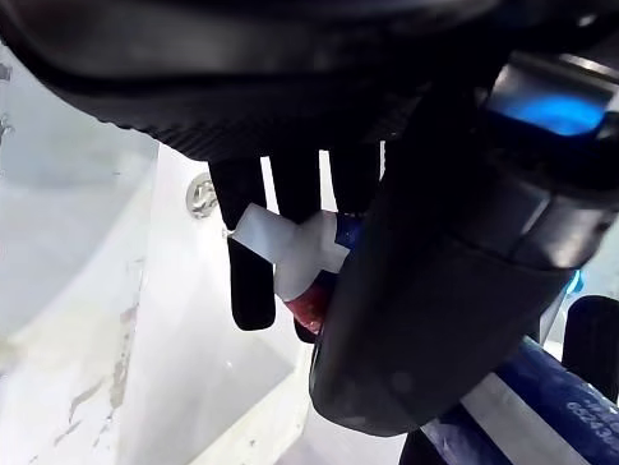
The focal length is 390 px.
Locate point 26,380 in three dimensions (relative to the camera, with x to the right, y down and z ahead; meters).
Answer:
(-0.133, 0.070, 0.185)

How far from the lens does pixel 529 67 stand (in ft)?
0.157

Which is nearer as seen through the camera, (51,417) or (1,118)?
(1,118)

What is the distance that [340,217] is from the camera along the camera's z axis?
0.114m

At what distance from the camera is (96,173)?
197mm

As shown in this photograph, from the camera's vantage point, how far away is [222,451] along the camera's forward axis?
1.441 feet

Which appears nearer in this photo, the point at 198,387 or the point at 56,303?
the point at 56,303

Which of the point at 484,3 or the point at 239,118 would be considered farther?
the point at 239,118

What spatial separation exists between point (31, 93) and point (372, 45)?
0.162 metres

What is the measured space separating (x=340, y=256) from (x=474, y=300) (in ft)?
0.163

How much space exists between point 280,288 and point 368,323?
49mm

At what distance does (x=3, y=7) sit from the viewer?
0.170 ft

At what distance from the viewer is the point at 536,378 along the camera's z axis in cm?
7.7

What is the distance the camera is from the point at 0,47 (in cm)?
15.4

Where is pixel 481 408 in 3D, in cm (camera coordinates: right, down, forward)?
(3.6, 3.7, 7.7)

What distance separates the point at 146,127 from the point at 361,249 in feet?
0.147

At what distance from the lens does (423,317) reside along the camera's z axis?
5.9cm

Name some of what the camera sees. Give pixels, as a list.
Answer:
- tube (569,456)
